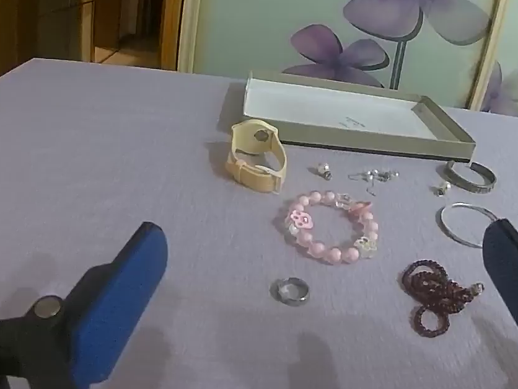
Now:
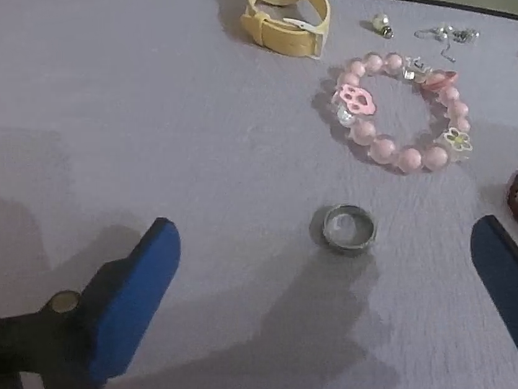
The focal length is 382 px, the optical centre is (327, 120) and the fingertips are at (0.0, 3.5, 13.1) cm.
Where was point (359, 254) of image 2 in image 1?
[298, 305]
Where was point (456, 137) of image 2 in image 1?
[366, 242]
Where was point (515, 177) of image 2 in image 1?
[410, 267]
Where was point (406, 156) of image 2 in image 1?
[331, 253]
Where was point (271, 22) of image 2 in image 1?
[246, 167]
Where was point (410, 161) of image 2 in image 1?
[333, 256]
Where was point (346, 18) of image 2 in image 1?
[298, 166]
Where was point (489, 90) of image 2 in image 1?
[400, 213]
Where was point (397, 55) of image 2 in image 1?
[332, 192]
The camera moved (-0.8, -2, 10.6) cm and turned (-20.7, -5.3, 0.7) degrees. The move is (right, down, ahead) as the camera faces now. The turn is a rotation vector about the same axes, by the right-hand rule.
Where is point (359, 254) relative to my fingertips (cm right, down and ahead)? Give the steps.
Match in image 1: (298, 305)
Lens distortion: too large to triangulate
Depth by eye ≈ 13.9 cm
Right of the camera ≈ 1.2 cm
Down from the camera ≈ 5.1 cm
From the fingertips = (right, down, depth) − fingertips = (1.2, 5.1, 13.9) − (0.0, 3.5, 13.1) = (1.2, 1.6, 0.8) cm
Between the fingers? maybe
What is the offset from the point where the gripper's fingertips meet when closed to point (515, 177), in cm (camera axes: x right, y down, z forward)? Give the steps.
Match in image 1: (410, 267)
Lens distortion: too large to triangulate
Depth by eye ≈ 17.6 cm
Right of the camera ≈ 9.6 cm
Down from the camera ≈ 2.9 cm
From the fingertips = (right, down, depth) − fingertips = (9.6, 2.9, 17.6) − (0.0, 3.5, 13.1) = (9.6, -0.6, 4.5) cm
Between the fingers? no
